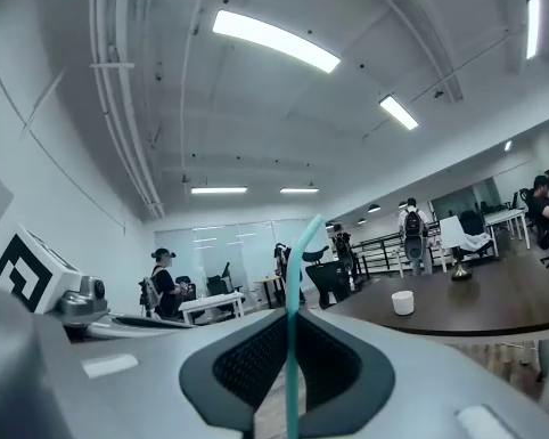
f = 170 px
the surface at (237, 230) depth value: 4.81 m
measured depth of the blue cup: not in frame
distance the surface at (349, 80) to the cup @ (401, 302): 3.23 m
